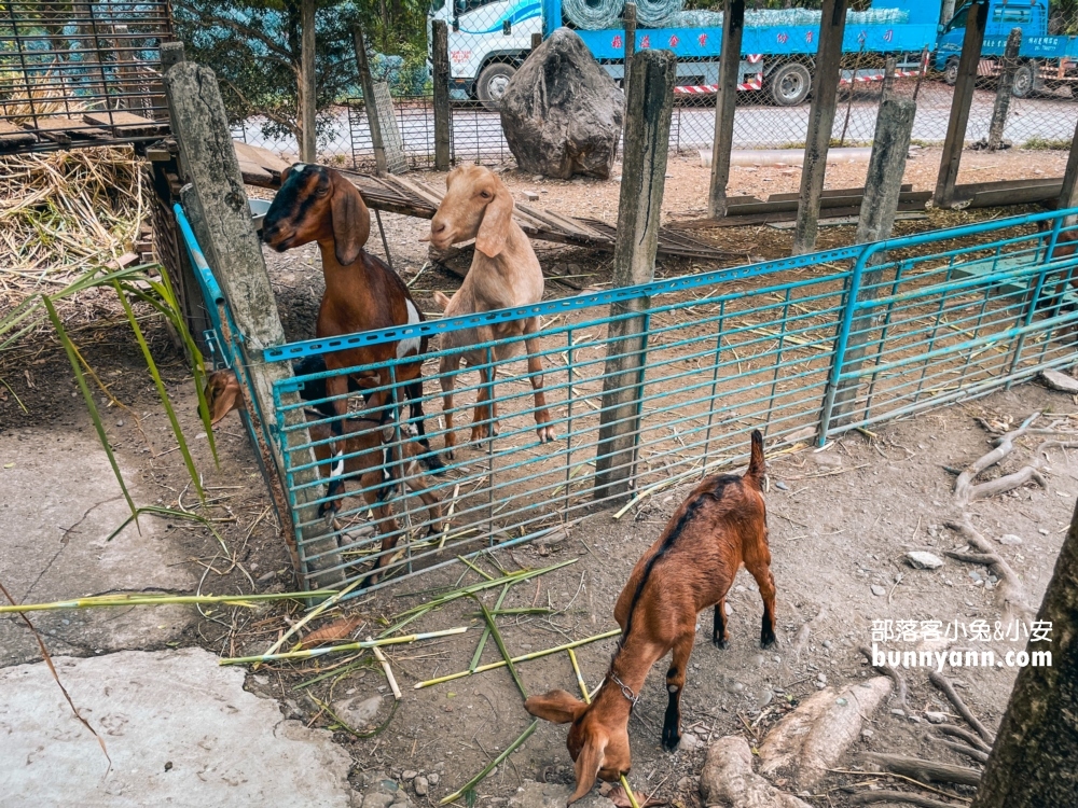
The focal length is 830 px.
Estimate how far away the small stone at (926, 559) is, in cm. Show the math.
Endpoints: (905, 559), (942, 561)
Real size ~ 18.9 cm
Size in the image = sqrt((942 - 905)**2 + (561 - 559)**2) = 37 px
Distance from the camera = focal length * real size / size in the image = 830 * 18.9 / 37 = 424.0 cm
